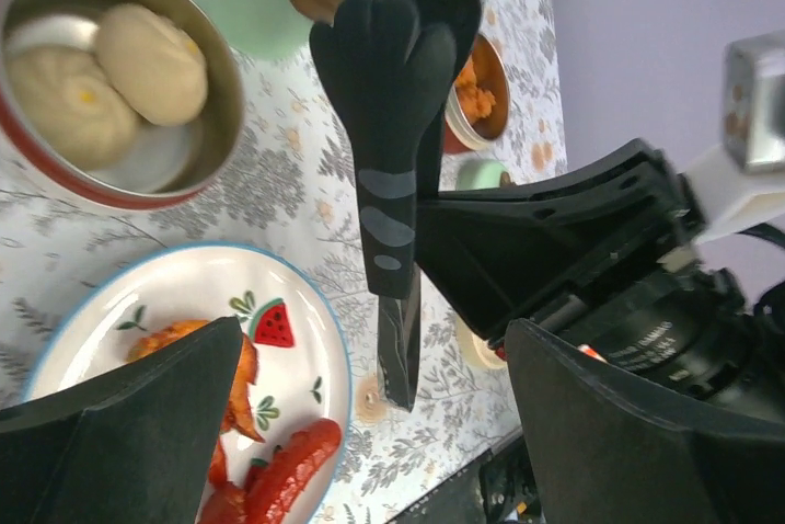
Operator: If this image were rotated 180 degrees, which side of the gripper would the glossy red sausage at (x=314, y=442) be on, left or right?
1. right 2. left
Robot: 1
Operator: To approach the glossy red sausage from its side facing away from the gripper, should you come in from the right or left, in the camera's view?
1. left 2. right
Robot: 1
